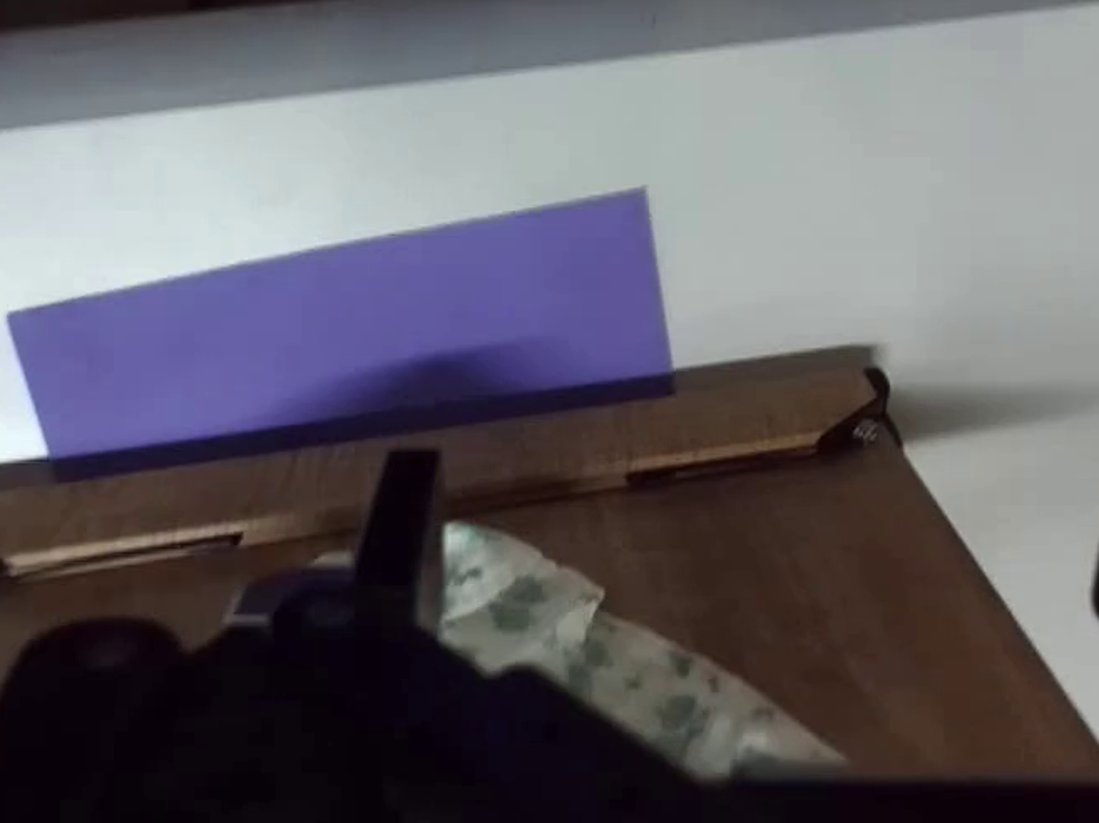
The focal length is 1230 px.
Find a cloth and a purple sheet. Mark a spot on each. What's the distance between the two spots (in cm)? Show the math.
Cloth: pixel (522, 603), depth: about 41.6 cm
Purple sheet: pixel (479, 313), depth: about 50.4 cm
Offset across the image: about 10.4 cm
Depth offset = 50.4 - 41.6 = 8.8 cm
Distance = sqrt(offset across the image^2 + depth offset^2) = sqrt(10.4^2 + 8.8^2) = 13.6 cm
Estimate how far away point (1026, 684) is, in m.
0.423
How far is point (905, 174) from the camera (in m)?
0.527
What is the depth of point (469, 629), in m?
0.400
